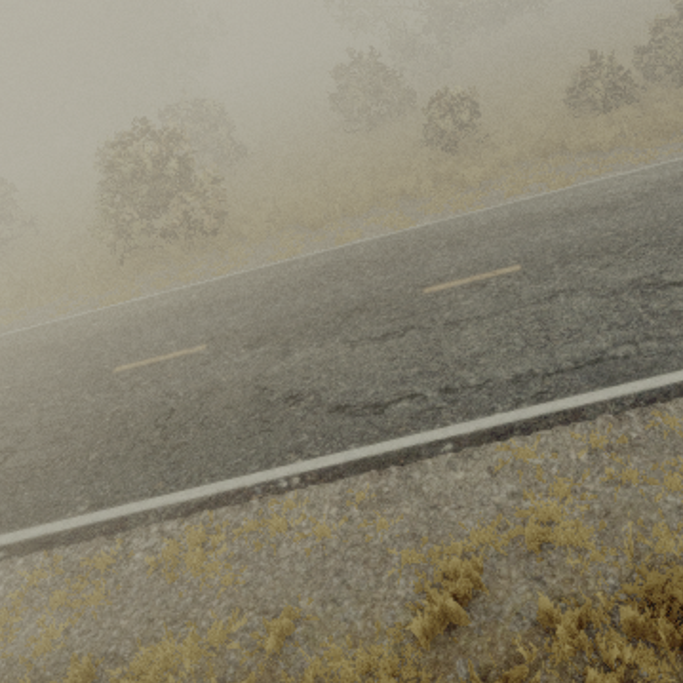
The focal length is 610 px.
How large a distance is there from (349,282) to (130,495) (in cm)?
547

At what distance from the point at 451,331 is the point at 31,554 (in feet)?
20.6

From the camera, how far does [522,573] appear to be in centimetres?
602

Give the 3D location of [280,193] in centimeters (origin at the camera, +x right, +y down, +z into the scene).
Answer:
(-195, -495, 1975)

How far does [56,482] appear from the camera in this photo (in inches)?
369

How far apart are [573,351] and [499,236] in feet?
14.1

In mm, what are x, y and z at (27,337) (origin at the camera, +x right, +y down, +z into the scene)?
(-7120, -218, 14802)

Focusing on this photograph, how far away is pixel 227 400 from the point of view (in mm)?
9747

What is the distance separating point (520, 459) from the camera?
7162 millimetres

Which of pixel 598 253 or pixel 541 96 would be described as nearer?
pixel 598 253

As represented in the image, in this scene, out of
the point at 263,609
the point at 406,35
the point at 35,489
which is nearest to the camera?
the point at 263,609

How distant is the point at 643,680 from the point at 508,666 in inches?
41.0

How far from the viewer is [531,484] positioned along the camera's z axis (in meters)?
6.84

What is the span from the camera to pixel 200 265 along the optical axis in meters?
16.2

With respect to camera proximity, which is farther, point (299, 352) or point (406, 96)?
point (406, 96)

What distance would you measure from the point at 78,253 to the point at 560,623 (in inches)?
746

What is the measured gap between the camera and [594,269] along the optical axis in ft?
31.6

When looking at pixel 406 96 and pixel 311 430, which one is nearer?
pixel 311 430

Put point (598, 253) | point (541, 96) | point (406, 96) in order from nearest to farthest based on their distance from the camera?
1. point (598, 253)
2. point (541, 96)
3. point (406, 96)

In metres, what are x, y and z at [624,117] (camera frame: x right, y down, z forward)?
(8.30, -6.55, 16.36)

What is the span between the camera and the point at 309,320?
36.5 ft

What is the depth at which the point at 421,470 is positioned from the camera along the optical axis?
7.49 meters
